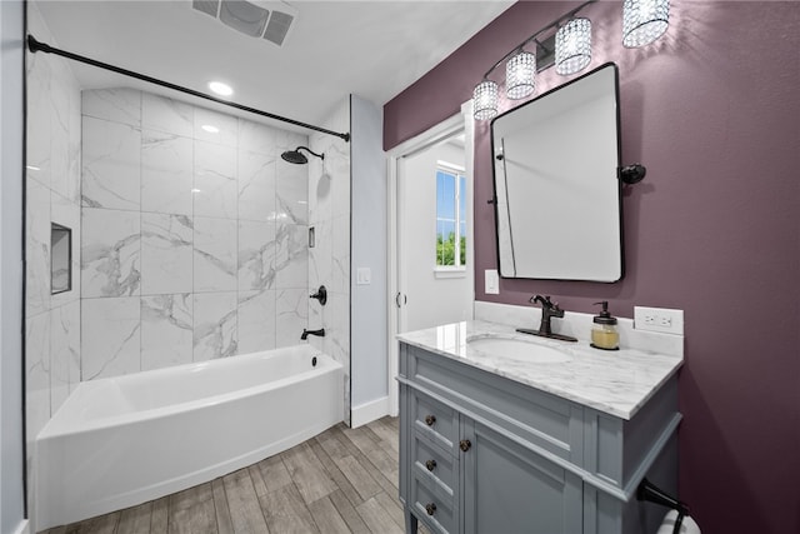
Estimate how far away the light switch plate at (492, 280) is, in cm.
160.4
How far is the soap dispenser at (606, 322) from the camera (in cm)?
108.5
